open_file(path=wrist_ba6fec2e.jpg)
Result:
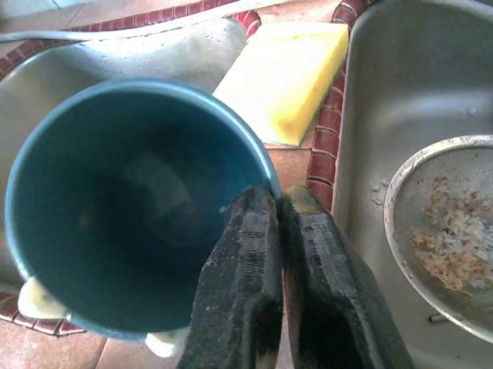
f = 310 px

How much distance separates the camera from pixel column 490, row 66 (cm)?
approx. 31.3 cm
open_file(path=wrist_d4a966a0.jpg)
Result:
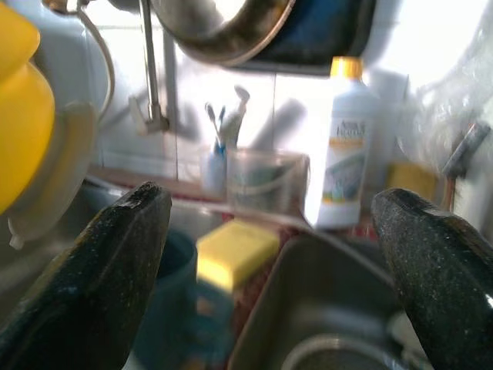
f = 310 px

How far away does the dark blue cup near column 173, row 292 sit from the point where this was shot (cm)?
approx. 18.8 cm
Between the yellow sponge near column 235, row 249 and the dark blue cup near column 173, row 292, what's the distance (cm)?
approx. 16.4 cm
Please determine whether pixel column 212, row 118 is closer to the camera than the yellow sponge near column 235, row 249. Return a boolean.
false
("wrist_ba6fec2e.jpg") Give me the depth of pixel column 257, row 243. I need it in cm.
approx. 6.7 cm
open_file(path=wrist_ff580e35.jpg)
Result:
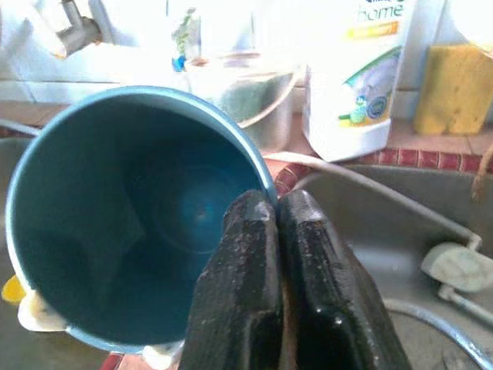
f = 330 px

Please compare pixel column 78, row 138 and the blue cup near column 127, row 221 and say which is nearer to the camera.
pixel column 78, row 138
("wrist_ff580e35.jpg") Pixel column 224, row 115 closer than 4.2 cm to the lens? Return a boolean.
false
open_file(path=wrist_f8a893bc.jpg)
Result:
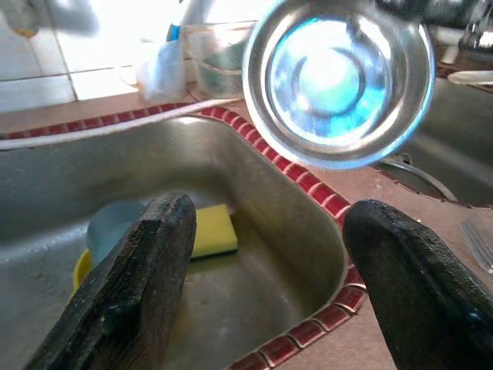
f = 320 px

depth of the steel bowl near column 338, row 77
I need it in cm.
approx. 26.8 cm
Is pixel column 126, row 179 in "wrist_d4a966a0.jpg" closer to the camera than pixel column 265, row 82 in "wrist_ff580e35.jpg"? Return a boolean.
false
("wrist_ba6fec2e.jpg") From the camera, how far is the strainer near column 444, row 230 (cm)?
approx. 29.3 cm
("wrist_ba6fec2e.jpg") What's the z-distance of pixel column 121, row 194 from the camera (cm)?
approx. 15.0 cm
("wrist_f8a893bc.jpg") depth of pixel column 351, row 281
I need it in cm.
approx. 21.5 cm
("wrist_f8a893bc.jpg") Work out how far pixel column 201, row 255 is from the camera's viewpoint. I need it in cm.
approx. 40.7 cm
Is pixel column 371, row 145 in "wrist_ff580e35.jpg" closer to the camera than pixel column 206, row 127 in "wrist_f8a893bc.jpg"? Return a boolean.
true
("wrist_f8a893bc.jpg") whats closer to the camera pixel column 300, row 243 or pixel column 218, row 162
pixel column 300, row 243
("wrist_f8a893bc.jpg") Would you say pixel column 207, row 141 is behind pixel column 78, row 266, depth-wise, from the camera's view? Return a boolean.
true
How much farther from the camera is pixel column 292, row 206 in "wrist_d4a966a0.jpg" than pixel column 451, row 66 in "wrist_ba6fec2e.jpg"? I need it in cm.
16.3 cm
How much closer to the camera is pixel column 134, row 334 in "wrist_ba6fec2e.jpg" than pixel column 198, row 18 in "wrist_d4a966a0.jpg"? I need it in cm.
34.8 cm
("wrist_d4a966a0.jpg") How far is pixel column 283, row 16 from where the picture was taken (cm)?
approx. 40.7 cm
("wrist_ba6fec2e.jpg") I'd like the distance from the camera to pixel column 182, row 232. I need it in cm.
approx. 16.1 cm
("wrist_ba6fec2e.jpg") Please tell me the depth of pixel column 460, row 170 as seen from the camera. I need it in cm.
approx. 29.7 cm
